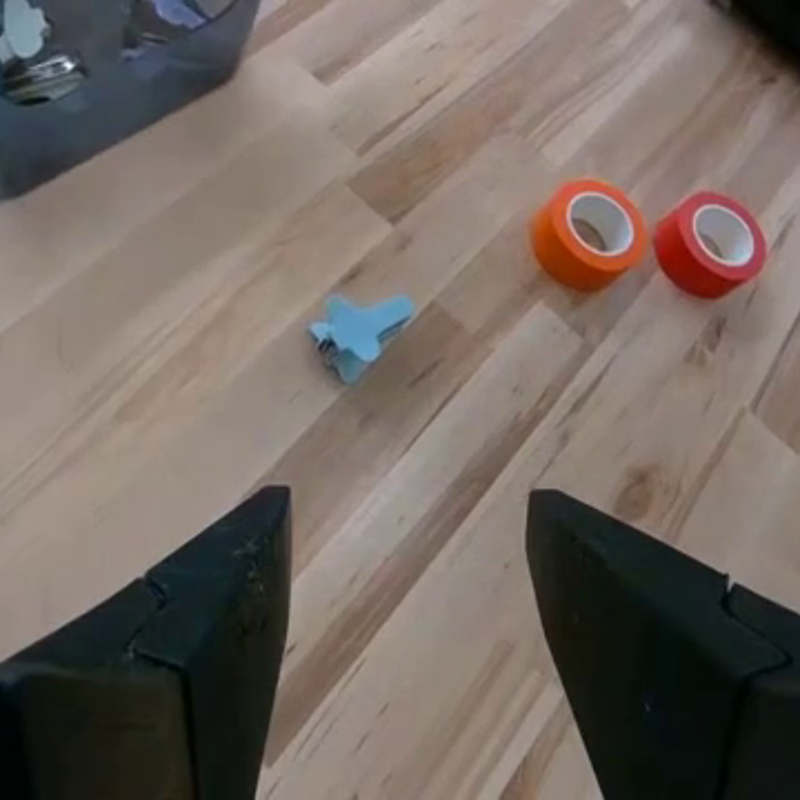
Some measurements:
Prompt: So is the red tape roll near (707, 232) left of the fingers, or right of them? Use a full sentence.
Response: Relative to the gripper, the red tape roll near (707, 232) is on the right.

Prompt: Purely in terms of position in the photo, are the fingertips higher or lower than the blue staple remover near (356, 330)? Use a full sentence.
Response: In the photo, the fingertips appear lower than the blue staple remover near (356, 330).

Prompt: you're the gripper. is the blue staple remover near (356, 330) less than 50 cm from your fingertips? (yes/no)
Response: yes

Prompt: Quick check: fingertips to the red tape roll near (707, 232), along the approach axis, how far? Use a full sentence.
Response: The forward offset of the red tape roll near (707, 232) from the gripper's fingertips along the approach axis is 36.4 cm.

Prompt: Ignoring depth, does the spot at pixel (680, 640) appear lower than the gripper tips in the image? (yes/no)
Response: Yes.

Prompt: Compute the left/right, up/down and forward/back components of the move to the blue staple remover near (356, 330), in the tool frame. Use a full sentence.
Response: The TCP reaches the blue staple remover near (356, 330) after a tool-frame translation of 0.5 cm left, 3.1 cm down and 25.1 cm forward.

